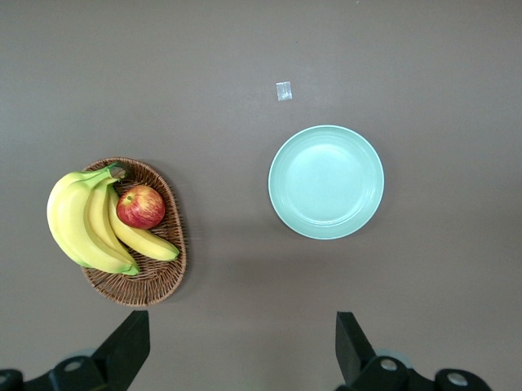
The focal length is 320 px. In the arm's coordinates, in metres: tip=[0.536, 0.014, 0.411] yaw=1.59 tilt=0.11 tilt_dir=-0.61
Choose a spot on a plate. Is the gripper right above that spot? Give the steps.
Plate: at (327, 174)
Going straight down, the gripper lands at: (272, 194)
Gap right in the picture ≈ 0.096 m
Gap up in the picture ≈ 0.031 m
Picture right, in the arm's axes = (cos(yaw), sin(yaw)) = (cos(1.59), sin(1.59)) = (-0.019, 1.000)
Picture up, in the arm's axes = (-sin(yaw), cos(yaw)) = (-1.000, -0.019)
Move = gap right * picture right + gap up * picture up = 0.096 * (-0.019, 1.000) + 0.031 * (-1.000, -0.019) = (-0.033, 0.095) m
Target = tip + move = (0.536, 0.014) + (-0.033, 0.095) = (0.503, 0.109) m
Length of the move = sqrt((-0.033)^2 + 0.095^2) = 0.101 m
Lined up (within 0.02 m)? 0.101 >= 0.02, so no
